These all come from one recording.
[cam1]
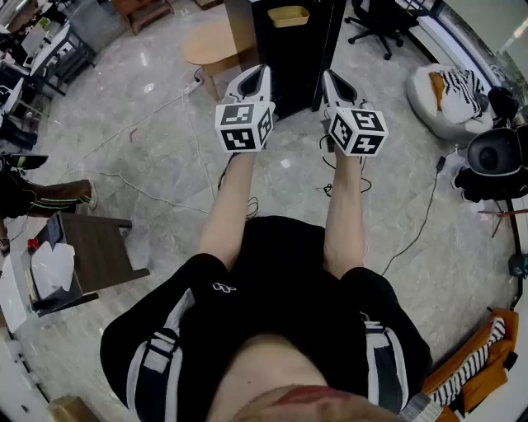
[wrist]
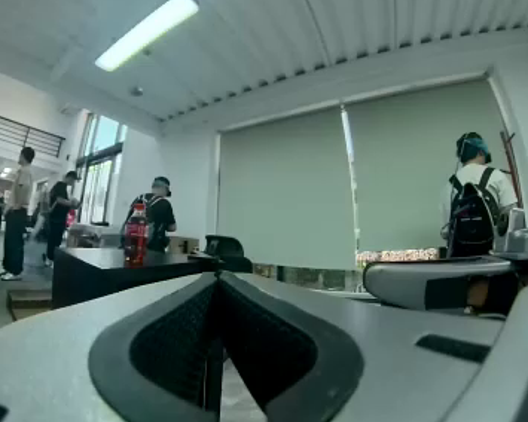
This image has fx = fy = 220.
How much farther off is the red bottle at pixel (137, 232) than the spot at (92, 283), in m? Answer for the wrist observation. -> Approx. 0.13 metres.
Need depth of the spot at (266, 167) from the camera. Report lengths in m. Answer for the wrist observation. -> Approx. 2.79 metres.
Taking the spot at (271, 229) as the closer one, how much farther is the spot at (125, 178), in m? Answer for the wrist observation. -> Approx. 0.72 metres.
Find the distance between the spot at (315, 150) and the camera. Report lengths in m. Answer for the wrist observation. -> Approx. 2.60 metres.
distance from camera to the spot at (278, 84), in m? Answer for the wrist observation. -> Approx. 2.53 metres.
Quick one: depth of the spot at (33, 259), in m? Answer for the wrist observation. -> Approx. 2.38 metres.
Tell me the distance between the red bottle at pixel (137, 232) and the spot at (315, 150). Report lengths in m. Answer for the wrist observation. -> Approx. 2.38 metres.
